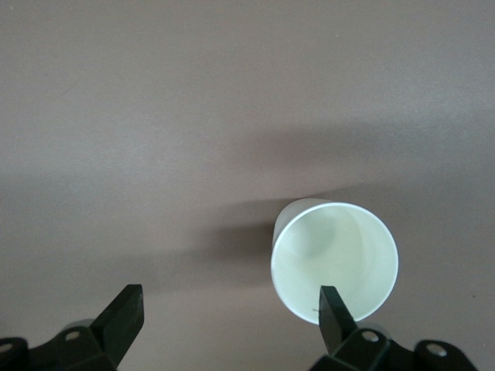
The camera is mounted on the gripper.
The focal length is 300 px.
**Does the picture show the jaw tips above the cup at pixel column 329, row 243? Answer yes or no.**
No.

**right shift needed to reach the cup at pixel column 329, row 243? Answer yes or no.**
yes

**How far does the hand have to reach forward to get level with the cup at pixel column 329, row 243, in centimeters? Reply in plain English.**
To be level with the cup at pixel column 329, row 243, the gripper must still advance 9.7 cm.

